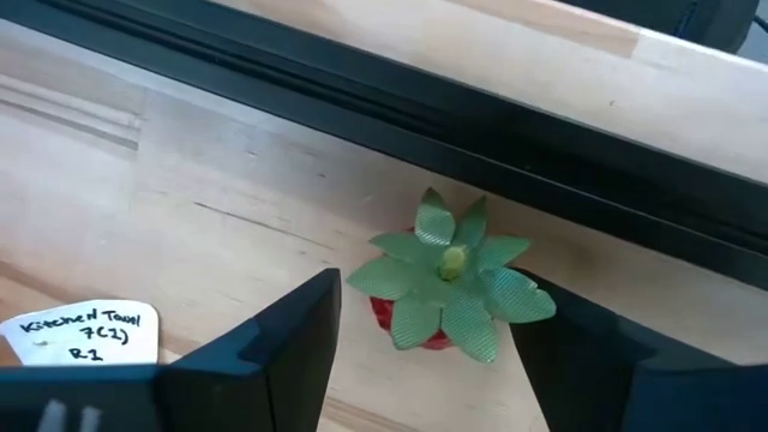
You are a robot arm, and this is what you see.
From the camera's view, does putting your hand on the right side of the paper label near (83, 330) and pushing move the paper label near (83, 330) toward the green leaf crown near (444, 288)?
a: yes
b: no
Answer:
b
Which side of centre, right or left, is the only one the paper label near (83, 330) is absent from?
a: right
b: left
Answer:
a
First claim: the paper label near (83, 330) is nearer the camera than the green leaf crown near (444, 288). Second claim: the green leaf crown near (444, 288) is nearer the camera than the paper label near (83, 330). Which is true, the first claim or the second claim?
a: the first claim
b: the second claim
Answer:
b
